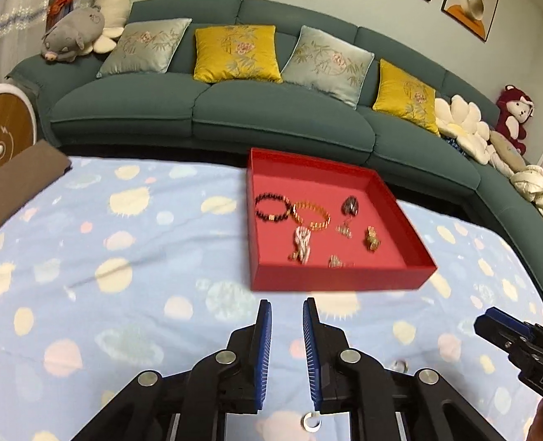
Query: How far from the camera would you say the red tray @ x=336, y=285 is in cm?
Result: 27.4 centimeters
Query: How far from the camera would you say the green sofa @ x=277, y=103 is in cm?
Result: 90.7 centimeters
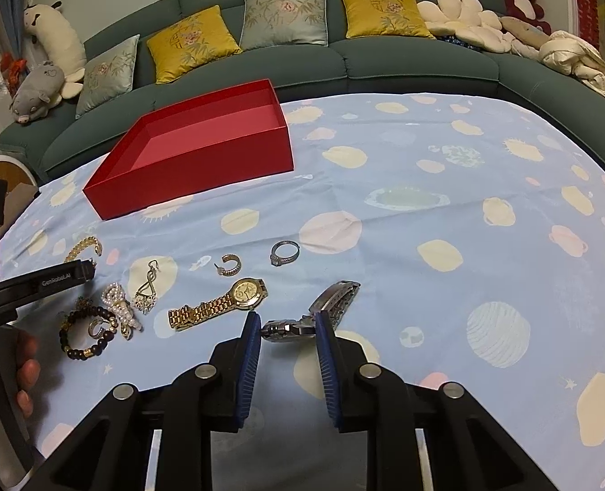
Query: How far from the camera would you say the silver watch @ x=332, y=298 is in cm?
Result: 15.3 centimeters
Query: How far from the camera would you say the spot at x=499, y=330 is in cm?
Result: 13.5 centimeters
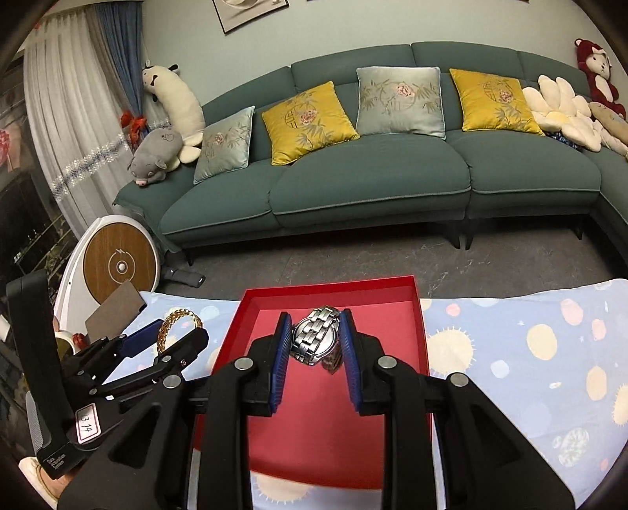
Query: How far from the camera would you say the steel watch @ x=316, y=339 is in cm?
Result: 11.7 centimeters
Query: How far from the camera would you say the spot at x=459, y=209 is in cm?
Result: 71.4 centimeters
